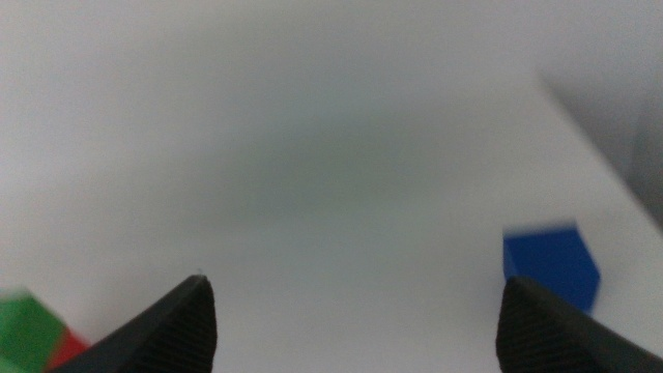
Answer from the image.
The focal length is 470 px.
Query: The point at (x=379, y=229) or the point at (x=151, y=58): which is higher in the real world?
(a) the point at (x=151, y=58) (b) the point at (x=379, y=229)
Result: (a)
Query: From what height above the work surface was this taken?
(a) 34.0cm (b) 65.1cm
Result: (a)
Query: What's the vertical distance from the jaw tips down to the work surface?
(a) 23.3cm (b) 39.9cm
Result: (a)
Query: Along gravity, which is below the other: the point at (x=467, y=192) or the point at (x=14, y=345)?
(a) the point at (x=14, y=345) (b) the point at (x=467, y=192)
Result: (b)
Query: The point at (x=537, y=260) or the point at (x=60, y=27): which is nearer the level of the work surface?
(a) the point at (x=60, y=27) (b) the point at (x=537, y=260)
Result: (b)
